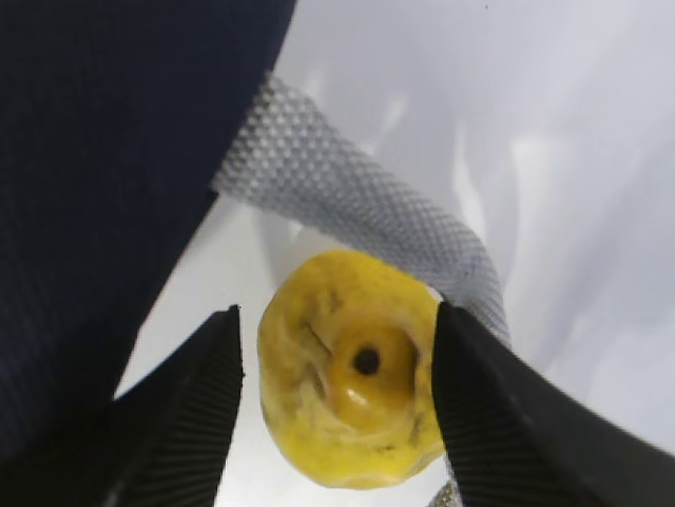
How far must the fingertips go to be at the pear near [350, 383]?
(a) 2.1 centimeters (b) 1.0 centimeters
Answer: (b) 1.0 centimeters
